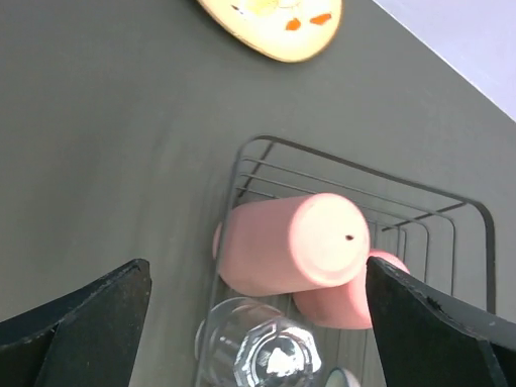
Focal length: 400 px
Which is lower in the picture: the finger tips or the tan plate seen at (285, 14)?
the finger tips

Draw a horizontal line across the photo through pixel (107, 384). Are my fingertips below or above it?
above

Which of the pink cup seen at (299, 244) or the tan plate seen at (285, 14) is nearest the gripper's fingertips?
pink cup

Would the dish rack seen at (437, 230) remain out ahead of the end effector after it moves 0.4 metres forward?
no

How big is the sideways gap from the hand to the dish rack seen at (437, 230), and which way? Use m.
0.240 right

